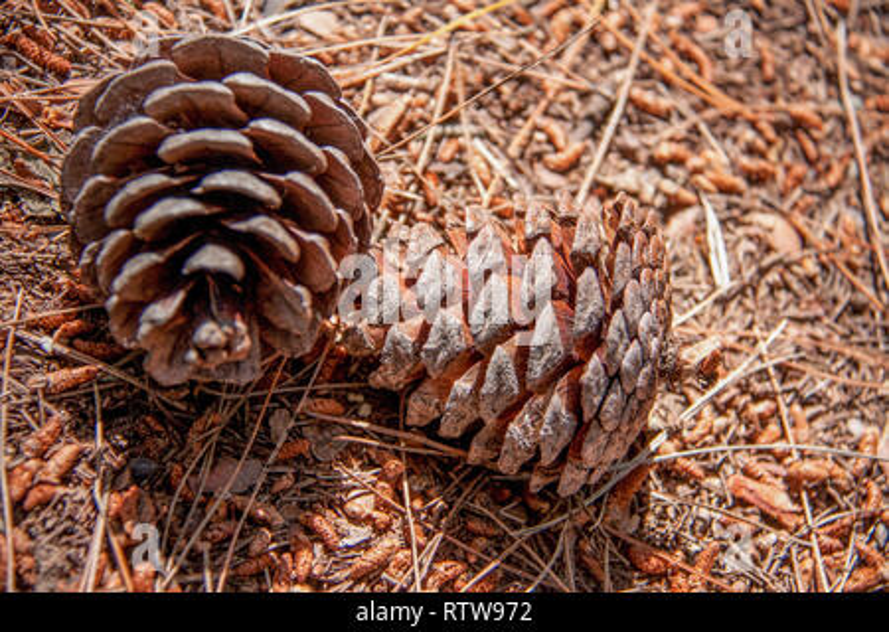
Question: gripper aperture needed for the pine cone near (216, 202)?
[A] 4 centimetres
[B] 7 centimetres
Answer: [B] 7 centimetres

Question: Work out how far the pine cone near (216, 202) is from the camera's viewpoint.
[A] 19 centimetres
[B] 11 centimetres
[C] 32 centimetres
Answer: [A] 19 centimetres

